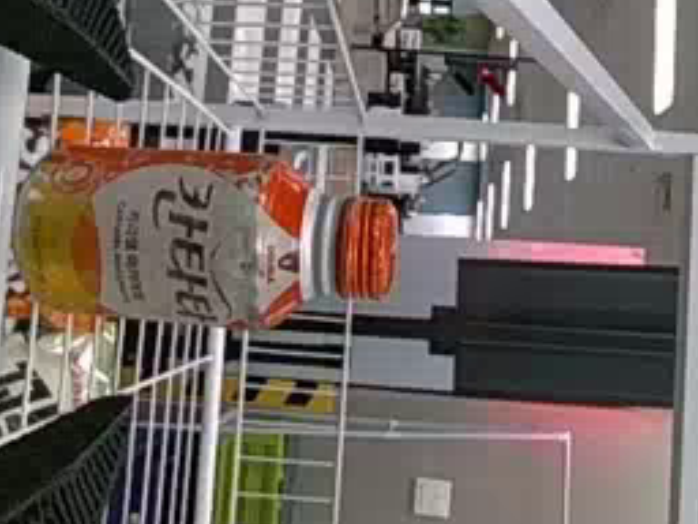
> Which is nearer in depth, point (x=541, y=454) or the orange bottle near (x=186, y=238)?
orange bottle near (x=186, y=238)
> Which is nearer in depth, point (x=639, y=514) or point (x=500, y=137)?
point (x=500, y=137)
> Which is nearer in depth, point (x=552, y=61) or point (x=312, y=438)?
point (x=552, y=61)
> Which is nearer in depth, point (x=222, y=260) or point (x=538, y=115)?
point (x=222, y=260)
